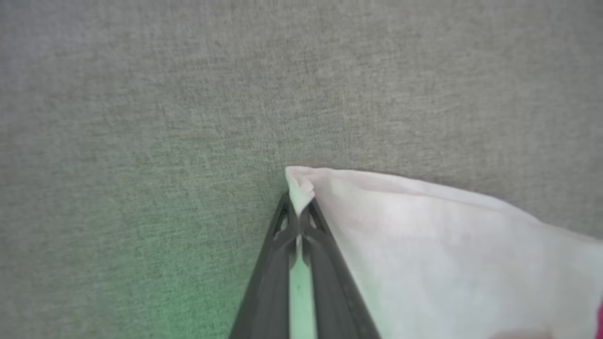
> Find the depth of pixel (46, 65). (Unit: mm)
approximately 97 mm
> Find the depth of pixel (503, 124). (Unit: mm)
approximately 112 mm
> Find the depth of pixel (362, 139). (Unit: mm)
approximately 108 mm
> Find the depth of pixel (272, 50). (Unit: mm)
approximately 102 mm
> Find the depth of pixel (51, 216). (Unit: mm)
approximately 104 mm
> Find the depth of pixel (384, 56). (Unit: mm)
approximately 105 mm
> What's the z-distance of pixel (43, 195) from the camera in mm?
approximately 102 mm
> Using depth, how far is pixel (362, 139) from pixel (503, 124) in mm?
approximately 72 mm
